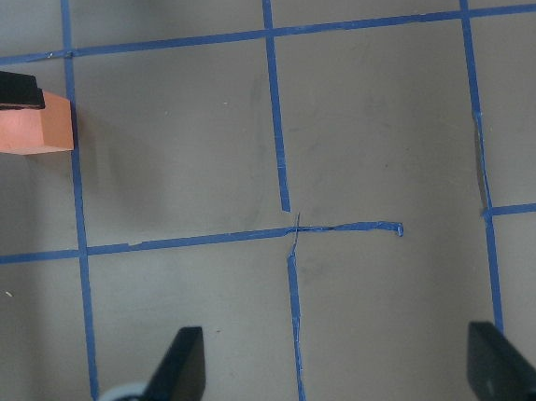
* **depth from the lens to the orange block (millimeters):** 454
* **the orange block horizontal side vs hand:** left
